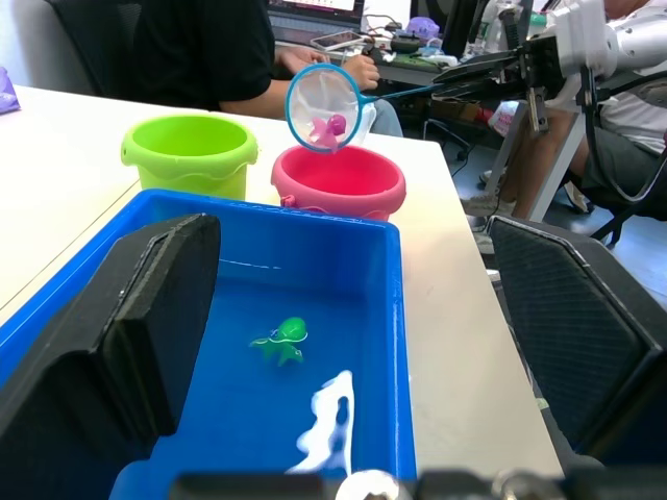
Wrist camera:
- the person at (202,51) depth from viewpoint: 0.87 m
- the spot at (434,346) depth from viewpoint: 0.31 m
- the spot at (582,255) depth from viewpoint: 0.07 m
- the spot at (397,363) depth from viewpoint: 0.20 m
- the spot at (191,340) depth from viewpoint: 0.08 m
